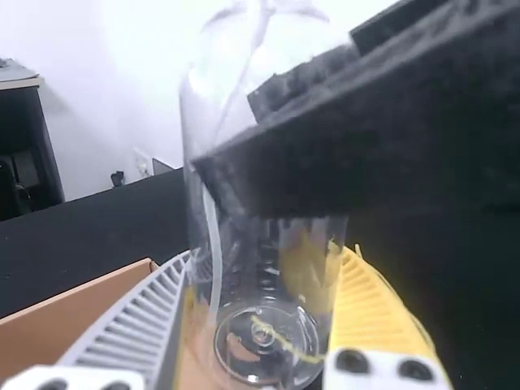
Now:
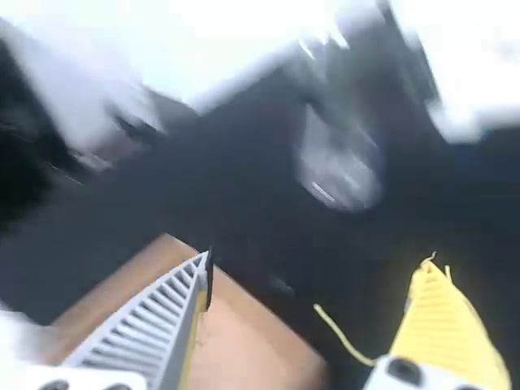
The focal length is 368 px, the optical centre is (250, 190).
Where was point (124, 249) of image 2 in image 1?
[71, 273]
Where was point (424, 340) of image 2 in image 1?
on the gripper
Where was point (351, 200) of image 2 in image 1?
hidden
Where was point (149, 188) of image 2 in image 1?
[119, 217]
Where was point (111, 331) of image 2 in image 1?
on the gripper
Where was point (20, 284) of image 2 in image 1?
out of view
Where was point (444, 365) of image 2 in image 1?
on the gripper
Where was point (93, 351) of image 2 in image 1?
on the gripper
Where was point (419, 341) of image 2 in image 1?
on the gripper
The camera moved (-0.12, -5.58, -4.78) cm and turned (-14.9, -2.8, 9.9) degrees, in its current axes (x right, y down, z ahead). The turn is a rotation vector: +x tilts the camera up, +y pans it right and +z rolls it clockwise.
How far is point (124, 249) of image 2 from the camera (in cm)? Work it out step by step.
Same point in image 1: (71, 273)
Lens distortion: small
With the camera's turn undone = (71, 273) rotated by (14.9, 2.8, -9.9) degrees = (106, 202)
Disparity in y = 202 - 249 = -47 px
Pixels from centre = 202 - 190 = 12 px
Depth = (focal length · move down - pixels from centre · move ahead) / disparity = (368 · (-5.58) - 12 · (-4.78)) / (-47) = (-2053.44 - (-57.36)) / (-47) = -1996.08 / (-47) = 42.5 cm
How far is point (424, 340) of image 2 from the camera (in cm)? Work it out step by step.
Same point in image 1: it moves with the camera, so can't triangulate
Depth ≈ 8.8 cm
